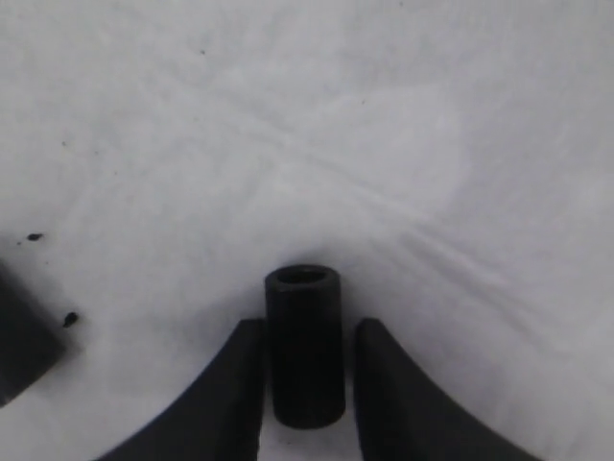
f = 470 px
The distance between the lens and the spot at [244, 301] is 0.12 m.
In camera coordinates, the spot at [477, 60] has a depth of 0.11 m.
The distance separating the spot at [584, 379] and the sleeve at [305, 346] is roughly 0.08 m.
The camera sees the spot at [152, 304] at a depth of 0.12 m.
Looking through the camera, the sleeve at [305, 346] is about 0.10 m away.
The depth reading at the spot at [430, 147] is 0.11 m.
